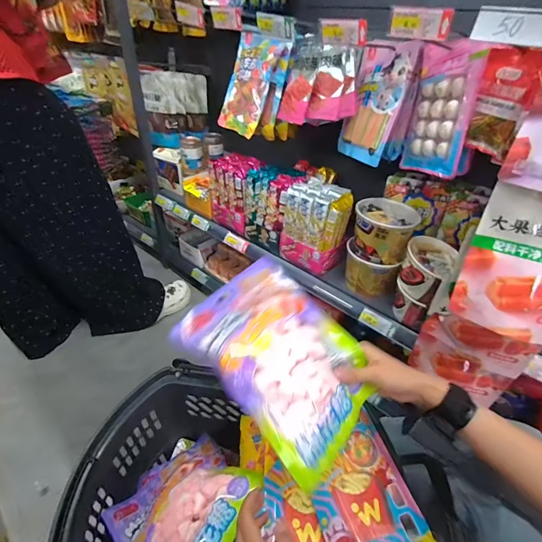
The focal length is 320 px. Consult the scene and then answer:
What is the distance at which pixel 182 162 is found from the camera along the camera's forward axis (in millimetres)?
1216

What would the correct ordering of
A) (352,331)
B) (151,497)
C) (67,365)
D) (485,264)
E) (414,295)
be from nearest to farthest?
(485,264), (151,497), (414,295), (352,331), (67,365)

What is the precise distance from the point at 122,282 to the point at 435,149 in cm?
102.5

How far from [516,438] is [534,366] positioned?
11.95 inches

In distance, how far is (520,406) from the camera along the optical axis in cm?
78.2

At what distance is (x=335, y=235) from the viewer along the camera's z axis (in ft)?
2.796

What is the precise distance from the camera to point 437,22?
49.6 centimetres

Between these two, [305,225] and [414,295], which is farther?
[305,225]

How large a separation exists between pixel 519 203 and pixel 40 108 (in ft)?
3.246

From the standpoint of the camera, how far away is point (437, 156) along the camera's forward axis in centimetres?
71.5

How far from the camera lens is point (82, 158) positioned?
2.844ft

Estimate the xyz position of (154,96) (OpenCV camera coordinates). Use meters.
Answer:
(-0.443, -0.664, 1.204)

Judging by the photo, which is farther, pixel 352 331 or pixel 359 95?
pixel 352 331

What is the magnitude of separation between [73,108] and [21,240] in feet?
1.645

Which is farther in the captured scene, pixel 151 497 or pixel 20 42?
pixel 20 42

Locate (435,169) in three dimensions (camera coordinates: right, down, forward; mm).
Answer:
(377, -233, 727)

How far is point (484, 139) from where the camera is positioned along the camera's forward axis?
647 mm

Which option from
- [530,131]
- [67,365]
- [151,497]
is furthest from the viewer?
[67,365]

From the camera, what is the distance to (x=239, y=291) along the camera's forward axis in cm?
44.8

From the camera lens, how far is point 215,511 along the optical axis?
0.467 metres

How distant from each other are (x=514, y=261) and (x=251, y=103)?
2.441ft

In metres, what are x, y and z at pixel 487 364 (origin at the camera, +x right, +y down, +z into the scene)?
(0.409, 0.177, 0.599)

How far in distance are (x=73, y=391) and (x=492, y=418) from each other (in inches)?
51.99
